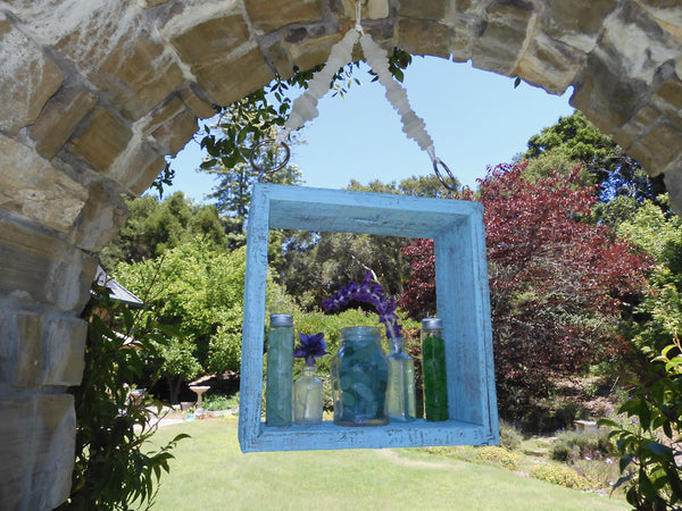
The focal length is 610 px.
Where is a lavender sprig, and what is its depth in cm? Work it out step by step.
Position in the image: (367, 298)
Edges: (339, 290), (401, 327)
Span in pixels = √((401 − 339)² + (327 − 290)²) = 72 px
Real span ≈ 10.8 cm
Distance = focal length × real span ÷ span in pixels = 610 × 10.8 ÷ 72 = 91.5 cm
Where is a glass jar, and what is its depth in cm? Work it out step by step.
Position in the image: (280, 371)
Edges: (277, 425), (281, 315)
Span in pixels = √((281 − 277)² + (425 − 315)²) = 110 px
Real span ≈ 13.9 cm
Distance = focal length × real span ÷ span in pixels = 610 × 13.9 ÷ 110 = 77.1 cm
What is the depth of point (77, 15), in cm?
68.8
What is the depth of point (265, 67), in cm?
83.3
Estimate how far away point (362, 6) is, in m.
0.80
